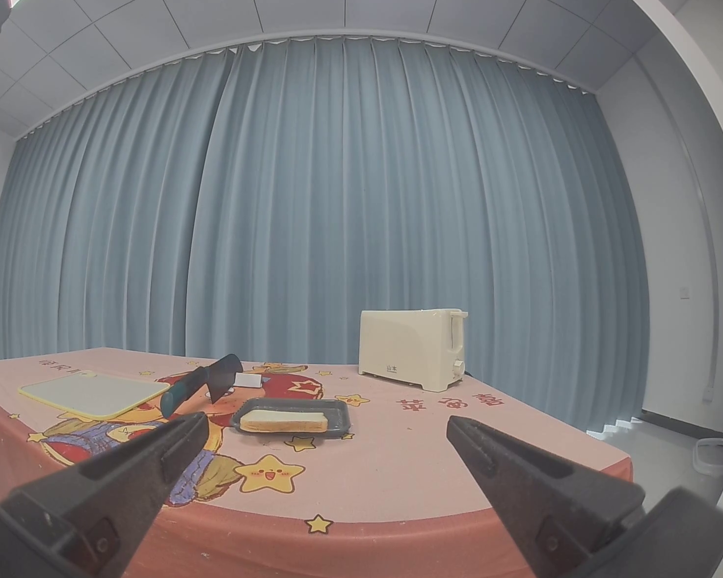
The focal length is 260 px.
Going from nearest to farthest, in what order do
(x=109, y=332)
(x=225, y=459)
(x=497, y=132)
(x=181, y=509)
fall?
1. (x=181, y=509)
2. (x=225, y=459)
3. (x=109, y=332)
4. (x=497, y=132)

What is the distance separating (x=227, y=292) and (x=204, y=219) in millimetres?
425

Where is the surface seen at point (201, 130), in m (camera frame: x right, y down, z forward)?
(-0.939, -0.979, 1.210)

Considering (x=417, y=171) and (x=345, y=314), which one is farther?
(x=417, y=171)

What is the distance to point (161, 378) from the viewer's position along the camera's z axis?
1.412ft

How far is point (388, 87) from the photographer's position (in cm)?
137.2

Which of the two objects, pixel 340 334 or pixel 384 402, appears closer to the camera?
pixel 384 402

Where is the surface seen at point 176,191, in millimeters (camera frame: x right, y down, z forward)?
(-1036, -568, 1174)

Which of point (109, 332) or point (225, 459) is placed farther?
point (109, 332)

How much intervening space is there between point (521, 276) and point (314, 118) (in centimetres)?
147.8

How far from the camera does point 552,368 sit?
131.6cm

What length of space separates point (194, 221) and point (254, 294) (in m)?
0.542

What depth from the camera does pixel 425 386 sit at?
1.566 ft

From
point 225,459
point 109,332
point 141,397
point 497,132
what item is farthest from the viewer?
point 497,132

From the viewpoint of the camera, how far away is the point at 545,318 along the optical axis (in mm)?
1324

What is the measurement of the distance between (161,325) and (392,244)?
4.238 ft

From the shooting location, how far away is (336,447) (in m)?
0.257

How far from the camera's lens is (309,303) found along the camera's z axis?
3.908 feet

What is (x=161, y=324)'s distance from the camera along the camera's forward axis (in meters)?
1.101

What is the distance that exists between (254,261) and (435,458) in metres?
1.212

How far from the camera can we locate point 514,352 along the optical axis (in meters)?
1.298

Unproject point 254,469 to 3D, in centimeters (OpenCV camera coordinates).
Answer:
(-9.9, 17.5, 19.9)

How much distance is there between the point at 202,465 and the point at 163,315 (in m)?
1.282
